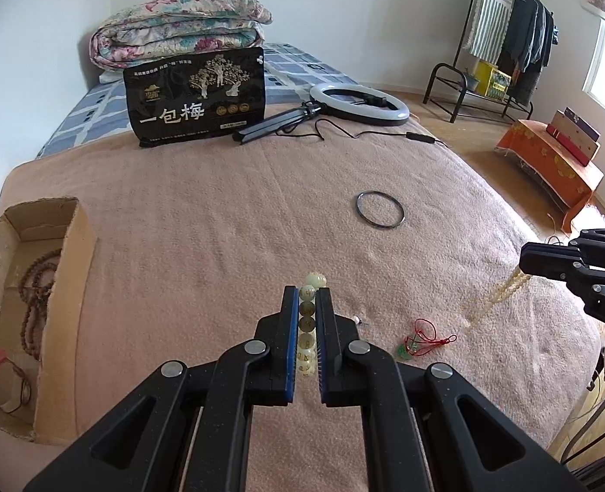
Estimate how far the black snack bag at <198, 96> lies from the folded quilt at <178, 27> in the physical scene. Approx. 71.6 centimeters.
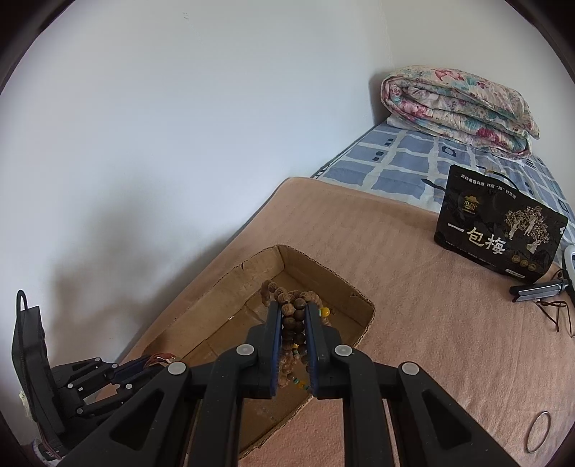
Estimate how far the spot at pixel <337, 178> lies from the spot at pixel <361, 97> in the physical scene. Approx. 44.9 centimeters.
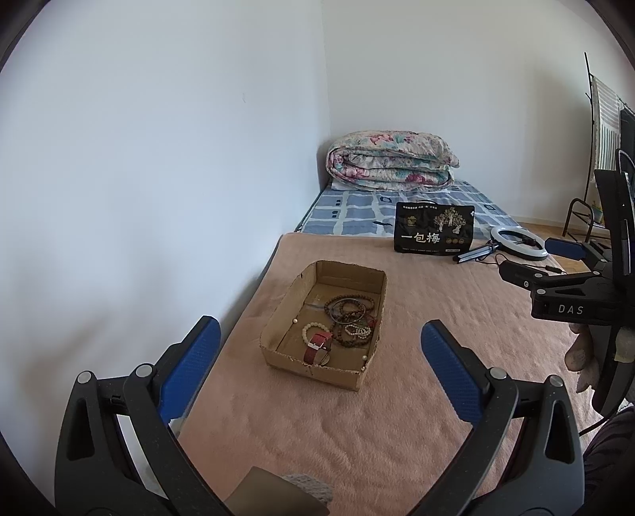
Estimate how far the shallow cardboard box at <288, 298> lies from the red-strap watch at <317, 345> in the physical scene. Approx. 13.5 centimeters.
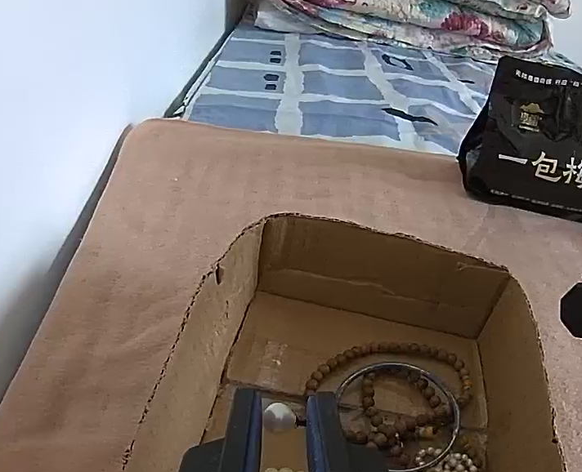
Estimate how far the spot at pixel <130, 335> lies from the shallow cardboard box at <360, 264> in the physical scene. Approx. 14.9 centimeters.
